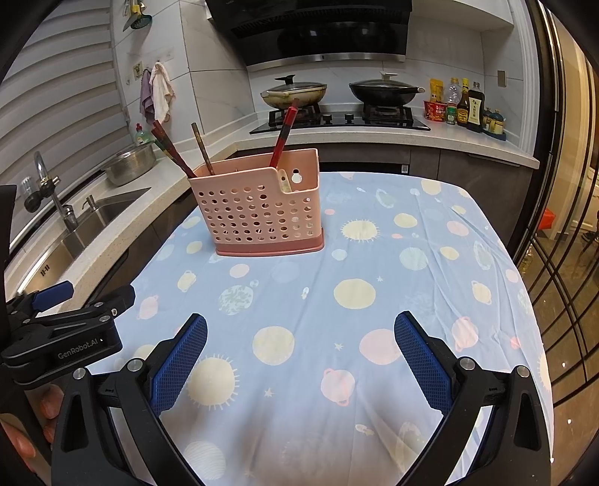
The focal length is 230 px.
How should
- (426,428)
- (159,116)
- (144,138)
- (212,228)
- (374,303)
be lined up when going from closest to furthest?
1. (426,428)
2. (374,303)
3. (212,228)
4. (159,116)
5. (144,138)

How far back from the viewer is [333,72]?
39.57 inches

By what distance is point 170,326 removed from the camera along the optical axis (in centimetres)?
27.7

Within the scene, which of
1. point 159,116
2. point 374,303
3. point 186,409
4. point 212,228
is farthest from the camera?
point 159,116

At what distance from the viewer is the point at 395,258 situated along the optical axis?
12.89 inches

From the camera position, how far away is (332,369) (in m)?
0.220

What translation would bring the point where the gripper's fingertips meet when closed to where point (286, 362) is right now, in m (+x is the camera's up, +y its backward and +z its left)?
(-0.085, -0.102, 0.016)

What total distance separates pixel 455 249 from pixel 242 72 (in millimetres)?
1378

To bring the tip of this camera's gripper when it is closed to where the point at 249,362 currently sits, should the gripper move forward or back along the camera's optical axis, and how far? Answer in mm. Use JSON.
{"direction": "forward", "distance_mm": 106}

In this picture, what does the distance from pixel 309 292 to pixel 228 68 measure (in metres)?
1.221

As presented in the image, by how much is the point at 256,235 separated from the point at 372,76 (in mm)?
1227

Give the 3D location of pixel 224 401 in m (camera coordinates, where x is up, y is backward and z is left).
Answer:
(-0.159, -0.199, 0.082)

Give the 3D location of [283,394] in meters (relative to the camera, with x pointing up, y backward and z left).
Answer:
(-0.146, -0.204, 0.017)

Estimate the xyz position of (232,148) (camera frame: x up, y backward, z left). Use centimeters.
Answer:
(39.8, -81.3, 26.7)

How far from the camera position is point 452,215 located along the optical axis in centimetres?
39.6

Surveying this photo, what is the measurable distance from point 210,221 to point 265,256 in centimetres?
10.4

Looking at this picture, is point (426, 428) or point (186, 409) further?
point (186, 409)

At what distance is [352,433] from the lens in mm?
164

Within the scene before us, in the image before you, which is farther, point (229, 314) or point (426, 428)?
point (229, 314)

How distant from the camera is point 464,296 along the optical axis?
0.838ft

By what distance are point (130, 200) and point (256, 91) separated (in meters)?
1.049

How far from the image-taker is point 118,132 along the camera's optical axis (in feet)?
2.517

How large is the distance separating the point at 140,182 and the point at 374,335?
85.7cm

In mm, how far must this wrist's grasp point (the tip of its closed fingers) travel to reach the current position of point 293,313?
156

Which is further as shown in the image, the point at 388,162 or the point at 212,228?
the point at 388,162

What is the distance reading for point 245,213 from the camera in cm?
32.0

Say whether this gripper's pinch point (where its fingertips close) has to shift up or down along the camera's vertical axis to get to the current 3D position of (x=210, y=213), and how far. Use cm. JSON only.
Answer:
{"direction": "up", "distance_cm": 9.3}
